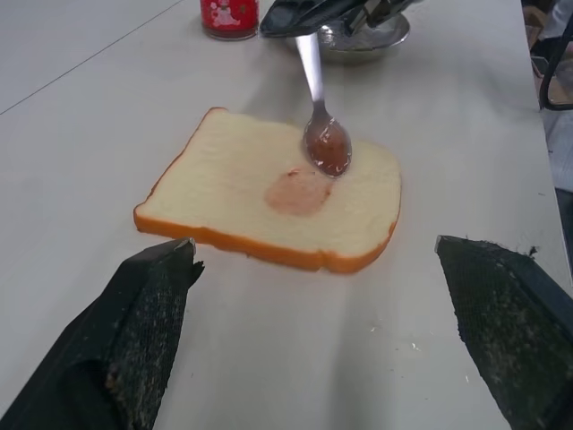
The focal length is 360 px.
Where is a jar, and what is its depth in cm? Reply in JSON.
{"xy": [229, 20], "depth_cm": 33.8}
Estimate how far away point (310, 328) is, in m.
0.169
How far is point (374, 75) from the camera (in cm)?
32.8
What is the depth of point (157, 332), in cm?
7.2
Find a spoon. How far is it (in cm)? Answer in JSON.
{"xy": [325, 139], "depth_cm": 22.4}
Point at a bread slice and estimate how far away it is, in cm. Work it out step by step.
Pixel: (242, 190)
Edges: (169, 167), (396, 220)
Size in the image = √((396 − 169)² + (220 − 167)²) = 233 px
Physical size ≈ 14.0 cm
Distance from the camera = focal length × physical size ÷ size in the image = 360 × 14.0 ÷ 233 = 21.6 cm
